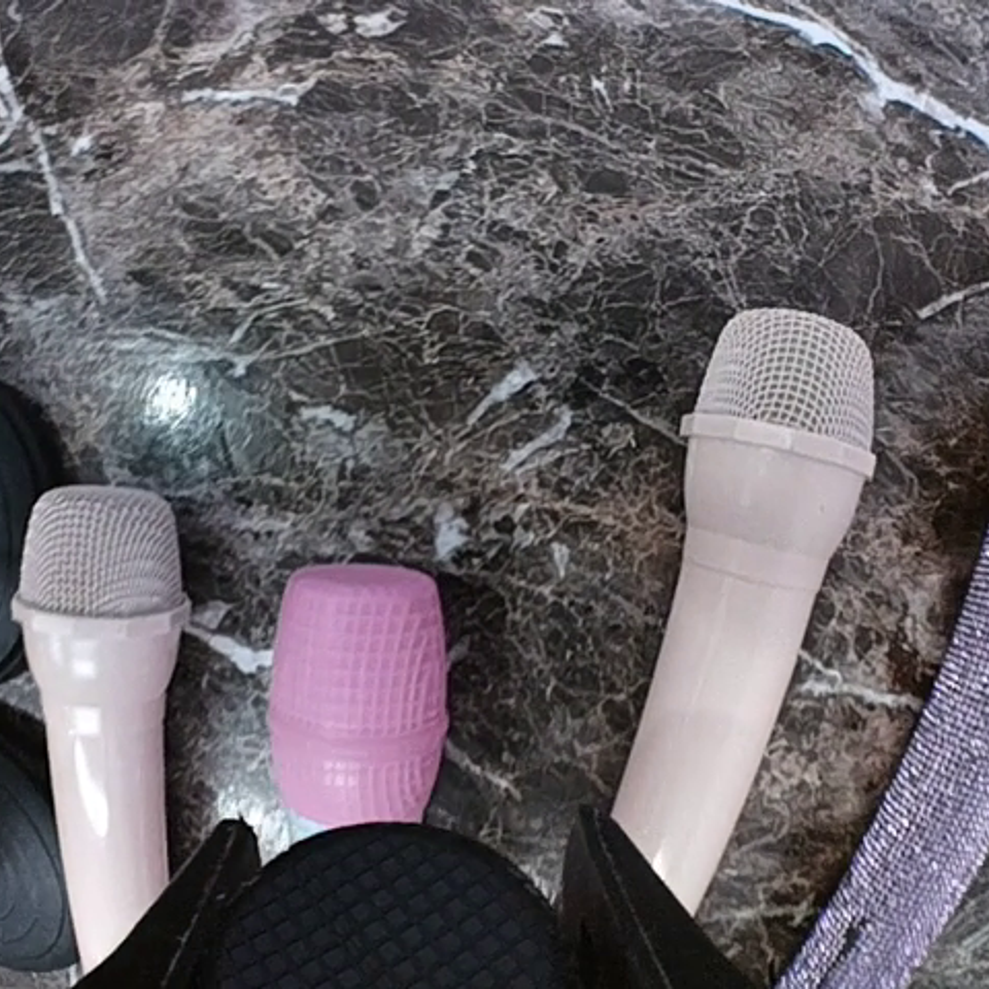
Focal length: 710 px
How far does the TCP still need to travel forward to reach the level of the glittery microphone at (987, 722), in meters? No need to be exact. 0.04 m
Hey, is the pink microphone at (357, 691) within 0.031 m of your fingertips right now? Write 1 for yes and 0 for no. 0
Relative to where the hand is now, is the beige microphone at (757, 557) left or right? right
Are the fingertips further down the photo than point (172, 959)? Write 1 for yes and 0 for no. 0
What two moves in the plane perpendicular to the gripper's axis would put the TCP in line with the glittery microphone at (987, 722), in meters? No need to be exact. right by 0.15 m and down by 0.03 m
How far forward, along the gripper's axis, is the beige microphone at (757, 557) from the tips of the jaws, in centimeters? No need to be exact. 6 cm
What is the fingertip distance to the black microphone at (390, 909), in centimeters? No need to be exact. 2 cm
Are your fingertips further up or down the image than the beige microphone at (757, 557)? down
